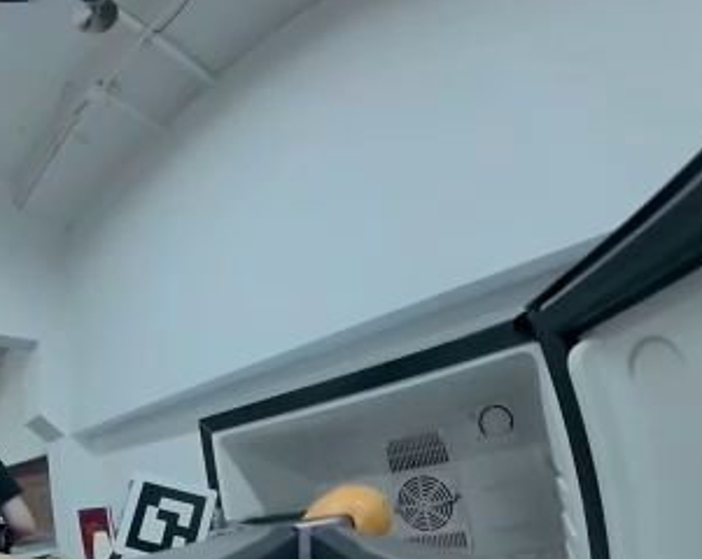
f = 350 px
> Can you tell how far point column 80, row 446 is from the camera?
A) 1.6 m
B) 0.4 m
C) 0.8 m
A
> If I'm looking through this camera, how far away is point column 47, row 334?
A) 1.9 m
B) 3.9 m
A
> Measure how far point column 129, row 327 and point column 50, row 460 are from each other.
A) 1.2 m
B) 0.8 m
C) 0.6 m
A
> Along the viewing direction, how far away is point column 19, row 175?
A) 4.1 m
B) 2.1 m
B
